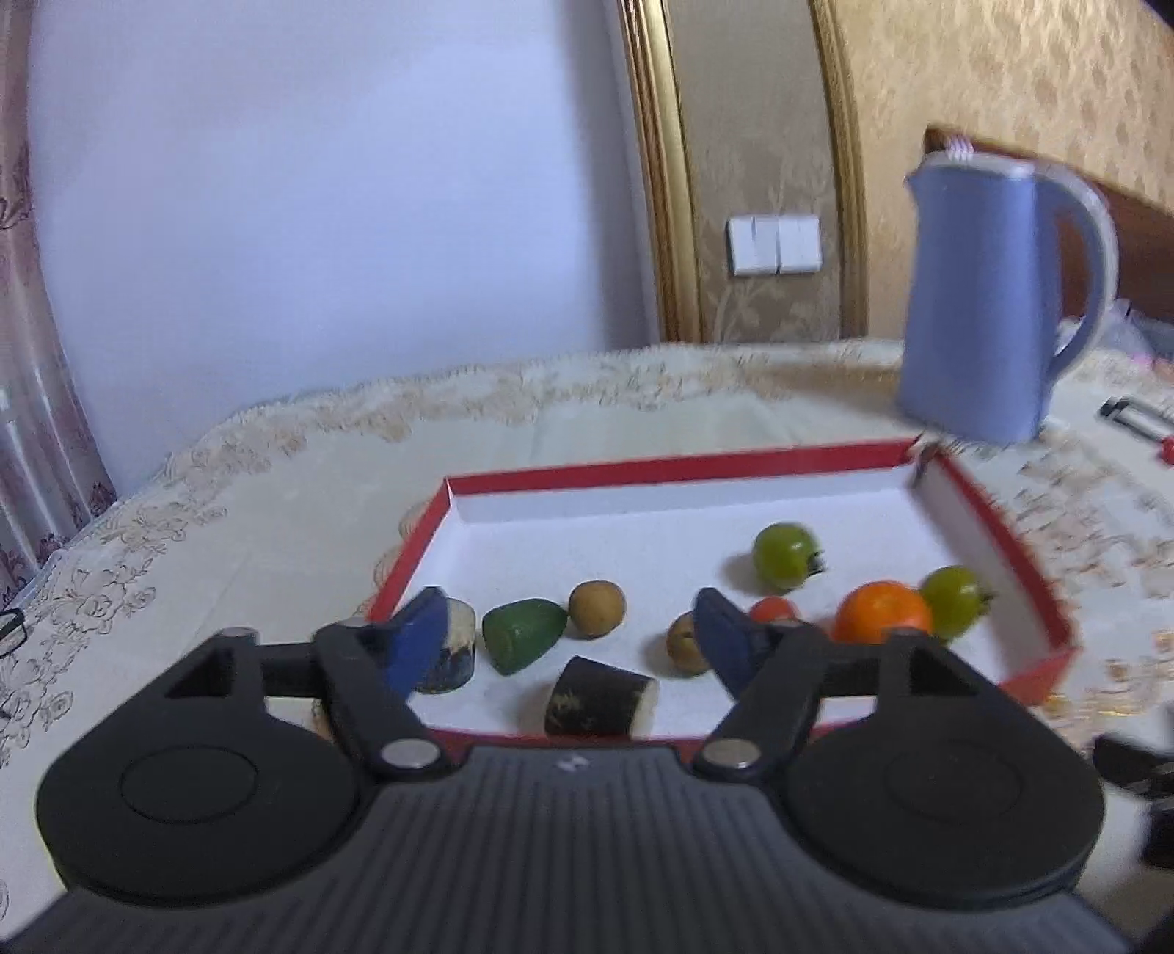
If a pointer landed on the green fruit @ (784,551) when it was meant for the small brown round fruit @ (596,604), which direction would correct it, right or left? left
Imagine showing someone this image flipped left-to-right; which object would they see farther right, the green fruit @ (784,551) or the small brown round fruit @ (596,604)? the small brown round fruit
